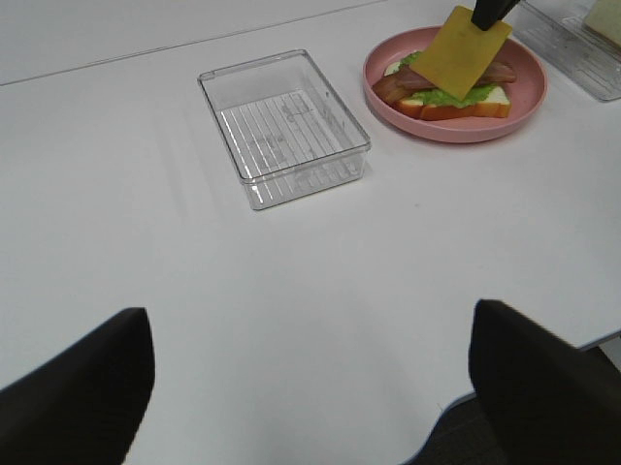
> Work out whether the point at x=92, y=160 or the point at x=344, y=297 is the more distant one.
The point at x=92, y=160 is further.
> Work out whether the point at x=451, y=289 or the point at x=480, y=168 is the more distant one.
The point at x=480, y=168 is further.
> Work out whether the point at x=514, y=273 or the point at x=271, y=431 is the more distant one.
The point at x=514, y=273 is further.
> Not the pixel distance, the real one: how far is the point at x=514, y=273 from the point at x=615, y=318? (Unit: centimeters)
Somewhere around 8.0cm.
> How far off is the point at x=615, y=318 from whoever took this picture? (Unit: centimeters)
38.7cm or so.
